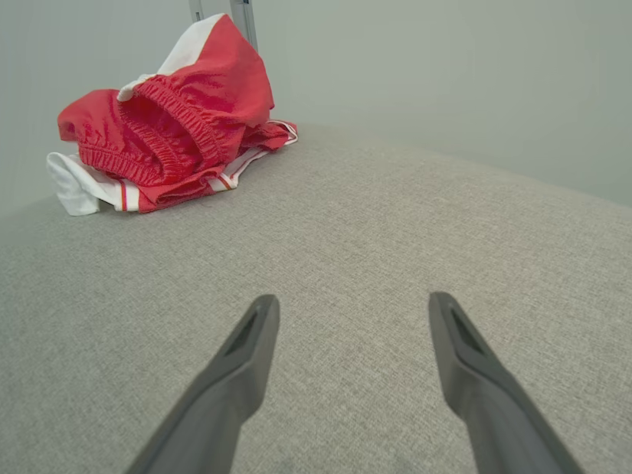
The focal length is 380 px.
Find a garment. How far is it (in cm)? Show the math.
Position in the image: (171, 132)
Opposite edges: (64, 203), (265, 72)
Apparent size = √((265 - 64)² + (203 - 72)²) = 240 px
Actual size ≈ 22.6 cm
Distance = focal length × actual size / apparent size = 380 × 22.6 / 240 = 35.8 cm
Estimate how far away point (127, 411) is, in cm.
18.6
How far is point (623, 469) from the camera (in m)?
0.14
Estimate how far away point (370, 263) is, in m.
0.25
